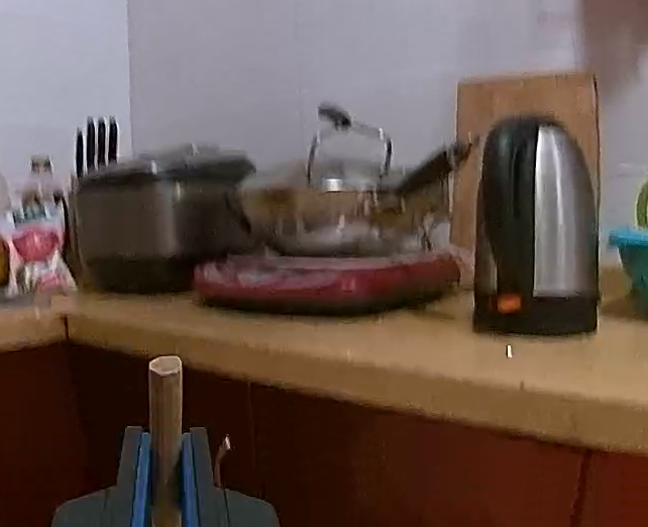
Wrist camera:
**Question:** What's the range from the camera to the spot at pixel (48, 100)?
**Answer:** Looks like 1.417 metres.

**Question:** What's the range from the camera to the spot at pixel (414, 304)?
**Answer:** Looks like 0.848 metres.

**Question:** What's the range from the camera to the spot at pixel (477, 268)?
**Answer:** Looks like 0.683 metres.

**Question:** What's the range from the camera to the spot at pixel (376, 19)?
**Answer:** Looks like 1.165 metres.

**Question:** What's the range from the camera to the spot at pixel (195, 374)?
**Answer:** Looks like 0.699 metres.

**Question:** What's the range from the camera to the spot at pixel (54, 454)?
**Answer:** Looks like 0.841 metres.

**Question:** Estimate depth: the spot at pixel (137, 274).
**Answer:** 0.964 metres.

